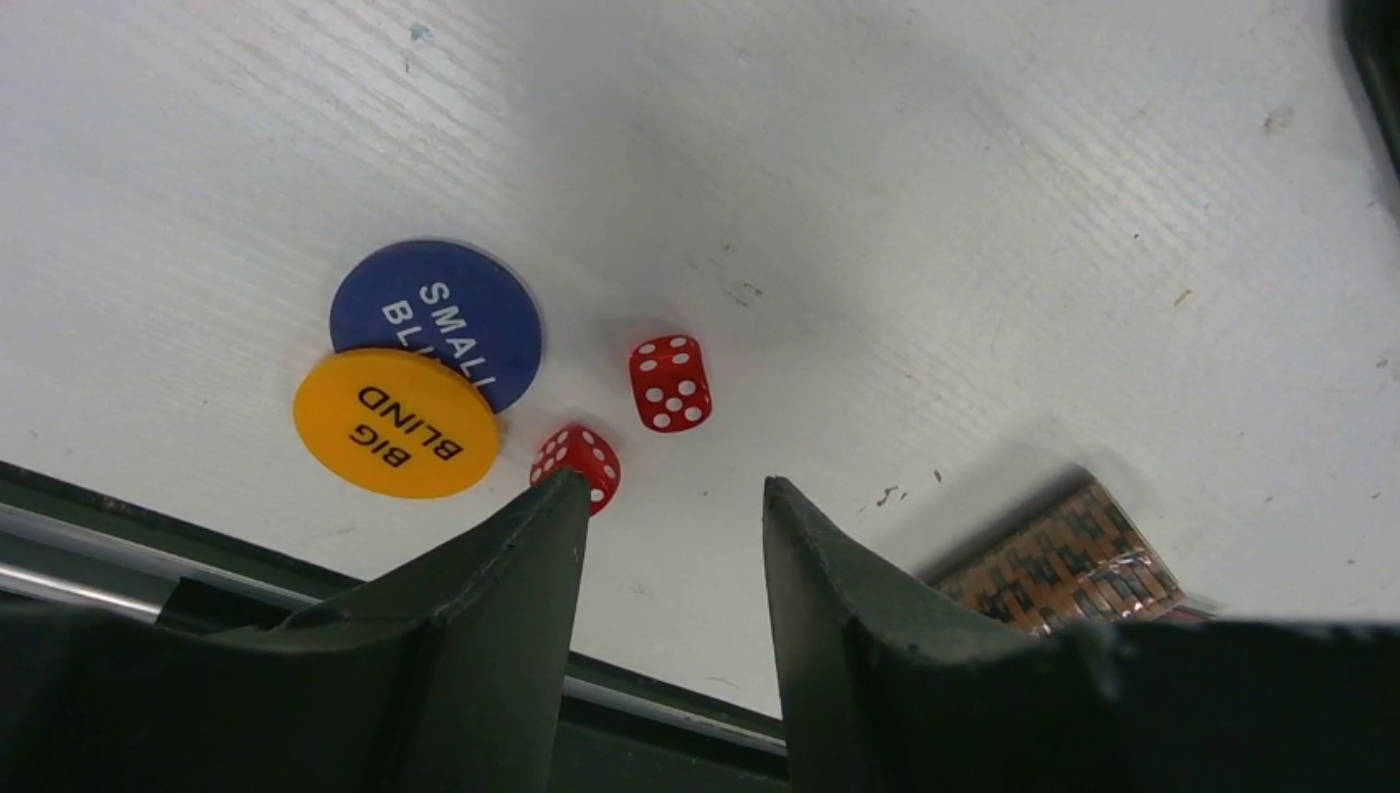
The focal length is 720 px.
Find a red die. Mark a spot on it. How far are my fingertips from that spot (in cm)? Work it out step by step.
Where the fingertips would meet: at (671, 487), depth ≈ 14.9 cm
Red die: at (667, 380), depth ≈ 16.7 cm
Ahead = object depth - fingertip depth = 16.7 - 14.9 = 1.8 cm
Right of the fingertips ≈ -0.1 cm
Down from the fingertips ≈ -2.3 cm
Distance = sqrt(ahead^2 + right^2 + down^2) = sqrt(1.8^2 + (-0.1)^2 + (-2.3)^2) = 2.9 cm
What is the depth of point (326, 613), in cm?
7.4
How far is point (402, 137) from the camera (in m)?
0.144
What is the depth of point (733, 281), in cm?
16.9
